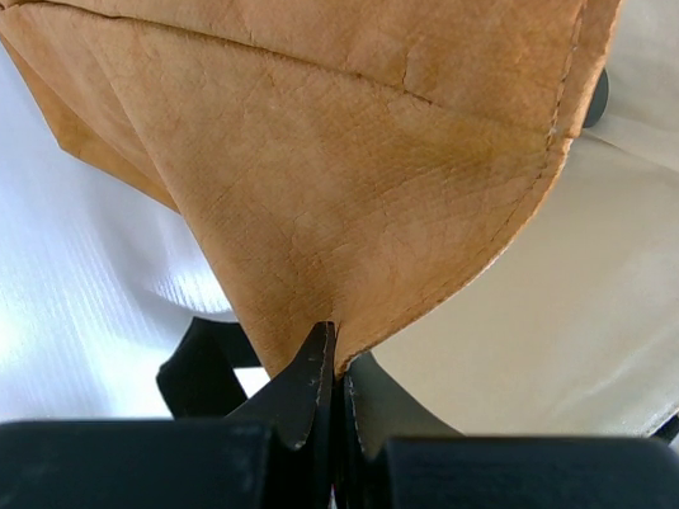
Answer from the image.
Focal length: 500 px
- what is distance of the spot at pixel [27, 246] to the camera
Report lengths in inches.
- 10.4 inches
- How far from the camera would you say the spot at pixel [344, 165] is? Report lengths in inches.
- 5.1 inches
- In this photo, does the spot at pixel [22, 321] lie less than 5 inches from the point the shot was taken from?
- No
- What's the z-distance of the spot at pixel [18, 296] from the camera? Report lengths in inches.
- 10.5 inches
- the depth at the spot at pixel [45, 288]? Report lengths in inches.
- 10.8 inches
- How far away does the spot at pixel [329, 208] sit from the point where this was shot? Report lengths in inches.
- 5.4 inches
